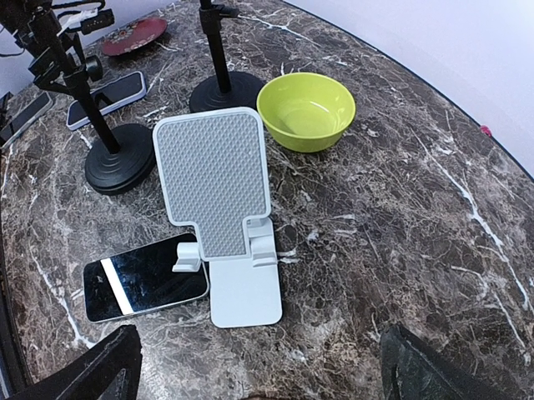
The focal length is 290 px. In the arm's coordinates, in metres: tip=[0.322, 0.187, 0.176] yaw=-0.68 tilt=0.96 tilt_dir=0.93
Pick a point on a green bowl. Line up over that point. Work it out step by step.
Green bowl: pixel (306, 108)
Going straight down, the gripper lands at: (270, 347)
Gap right in the picture ≈ 0.051 m
Gap up in the picture ≈ 0.277 m
Picture right, in the arm's axes = (cos(yaw), sin(yaw)) = (cos(-0.68), sin(-0.68)) = (0.778, -0.629)
Picture up, in the arm's axes = (-sin(yaw), cos(yaw)) = (0.629, 0.778)
Move = gap right × picture right + gap up × picture up = 0.051 × (0.778, -0.629) + 0.277 × (0.629, 0.778) = (0.214, 0.183) m
New position = tip + move = (0.322, 0.187) + (0.214, 0.183) = (0.536, 0.370) m
Length of the move = √(0.214² + 0.183²) = 0.282 m
Lined up to begin with (within 0.02 m)? 0.282 ≥ 0.02, so no
